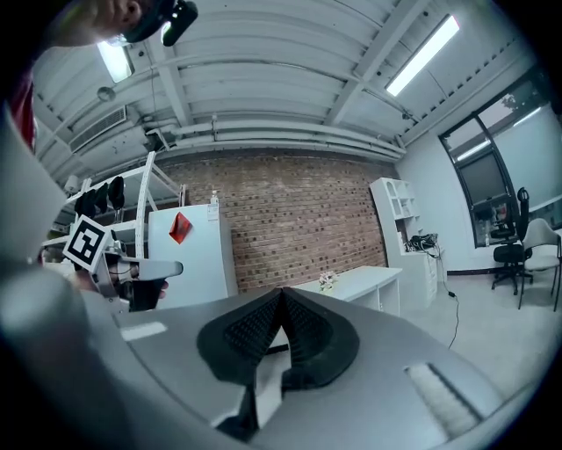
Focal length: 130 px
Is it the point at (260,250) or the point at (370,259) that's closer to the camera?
the point at (260,250)

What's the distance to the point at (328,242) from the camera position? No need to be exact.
approximately 1.6m

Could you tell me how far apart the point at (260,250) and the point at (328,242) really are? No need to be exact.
approximately 0.8m

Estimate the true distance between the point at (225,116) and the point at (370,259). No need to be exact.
approximately 2.8m

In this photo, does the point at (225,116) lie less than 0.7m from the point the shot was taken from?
no

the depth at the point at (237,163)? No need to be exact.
approximately 1.5m

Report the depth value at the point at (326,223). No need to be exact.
approximately 1.6m

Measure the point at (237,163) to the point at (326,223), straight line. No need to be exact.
approximately 1.4m

